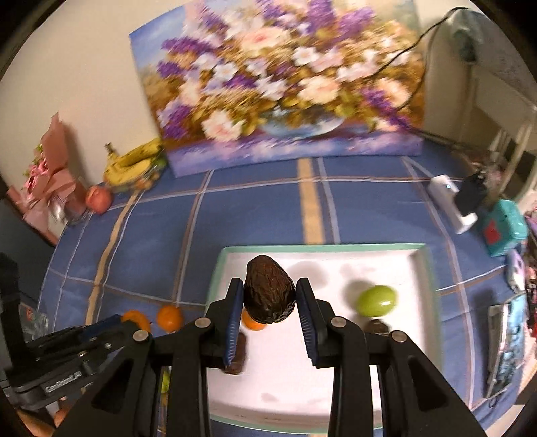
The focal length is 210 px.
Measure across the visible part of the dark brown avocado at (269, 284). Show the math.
Real span ≈ 4.3 cm
Edge pixels: (268, 324), (270, 257)
Span in pixels = sqrt((270 - 268)^2 + (324 - 257)^2) = 67 px
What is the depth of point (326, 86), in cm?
29.2
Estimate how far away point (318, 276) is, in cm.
25.8
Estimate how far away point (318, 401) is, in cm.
16.9
